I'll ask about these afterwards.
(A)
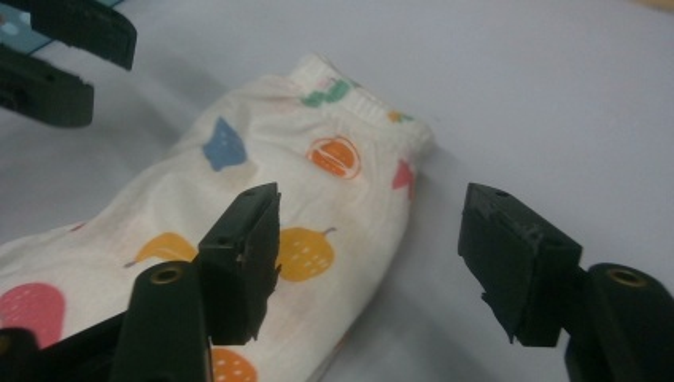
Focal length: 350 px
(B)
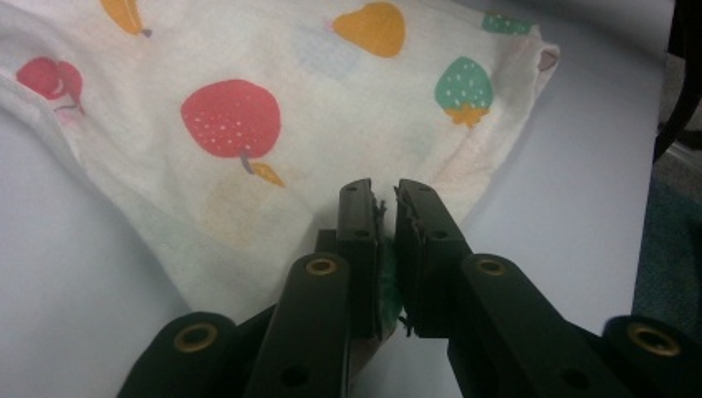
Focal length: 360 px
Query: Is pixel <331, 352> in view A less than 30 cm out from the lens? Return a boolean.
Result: True
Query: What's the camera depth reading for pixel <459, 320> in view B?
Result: Roughly 7.2 cm
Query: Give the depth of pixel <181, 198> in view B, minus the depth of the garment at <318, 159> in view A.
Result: -6.5 cm
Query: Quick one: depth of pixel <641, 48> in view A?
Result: Roughly 19.7 cm
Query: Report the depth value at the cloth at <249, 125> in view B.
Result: Roughly 12.2 cm
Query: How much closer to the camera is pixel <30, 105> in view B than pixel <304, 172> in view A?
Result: 5.9 cm
